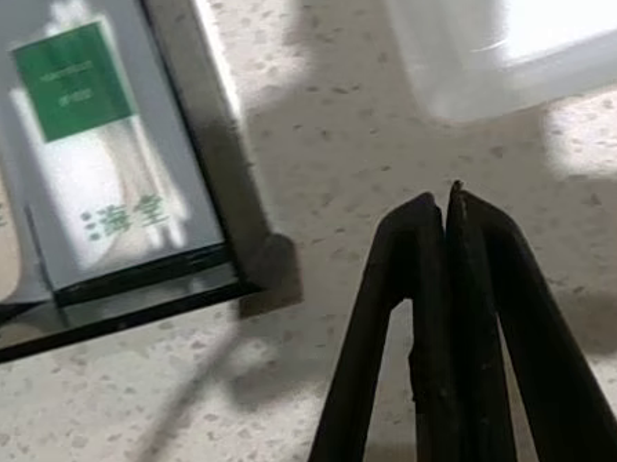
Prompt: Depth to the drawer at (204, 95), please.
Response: Approximately 278mm.

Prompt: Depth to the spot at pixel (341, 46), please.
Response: Approximately 272mm.

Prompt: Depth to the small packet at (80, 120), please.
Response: Approximately 269mm.

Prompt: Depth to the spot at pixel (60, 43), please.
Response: Approximately 264mm.

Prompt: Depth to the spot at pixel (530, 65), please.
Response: Approximately 263mm.

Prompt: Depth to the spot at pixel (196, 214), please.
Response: Approximately 269mm.

